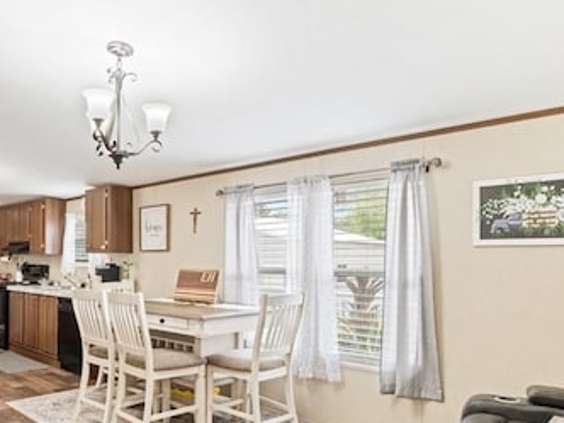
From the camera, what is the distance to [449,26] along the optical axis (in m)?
2.24

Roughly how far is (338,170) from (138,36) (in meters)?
2.10

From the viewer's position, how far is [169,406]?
3766mm

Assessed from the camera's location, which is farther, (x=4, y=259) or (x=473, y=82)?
(x=4, y=259)

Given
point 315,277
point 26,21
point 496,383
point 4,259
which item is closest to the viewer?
point 26,21

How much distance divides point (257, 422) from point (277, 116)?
80.7 inches

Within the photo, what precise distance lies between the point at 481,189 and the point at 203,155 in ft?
6.92

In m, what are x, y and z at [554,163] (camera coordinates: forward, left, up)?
(3.14, -1.50, 0.25)

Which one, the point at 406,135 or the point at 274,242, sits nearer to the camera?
the point at 406,135

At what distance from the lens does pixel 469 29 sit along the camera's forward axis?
227cm

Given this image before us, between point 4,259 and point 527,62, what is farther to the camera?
point 4,259

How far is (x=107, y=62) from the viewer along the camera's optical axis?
98.3 inches

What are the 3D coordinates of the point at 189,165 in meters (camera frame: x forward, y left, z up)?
(4.52, 0.89, 0.42)

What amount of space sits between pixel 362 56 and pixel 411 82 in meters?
0.41

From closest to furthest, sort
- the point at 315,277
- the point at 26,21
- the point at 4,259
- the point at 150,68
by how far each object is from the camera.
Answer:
the point at 26,21
the point at 150,68
the point at 315,277
the point at 4,259

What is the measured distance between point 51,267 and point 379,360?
199 inches

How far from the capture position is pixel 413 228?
3.49 metres

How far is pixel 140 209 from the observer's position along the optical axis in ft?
17.9

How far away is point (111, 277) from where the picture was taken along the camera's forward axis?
530cm

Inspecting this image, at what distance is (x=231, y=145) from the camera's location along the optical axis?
3.89 m

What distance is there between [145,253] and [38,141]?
1.89 meters

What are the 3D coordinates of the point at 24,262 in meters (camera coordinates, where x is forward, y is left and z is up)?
(6.95, 4.04, -0.79)

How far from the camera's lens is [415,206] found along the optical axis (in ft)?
11.5
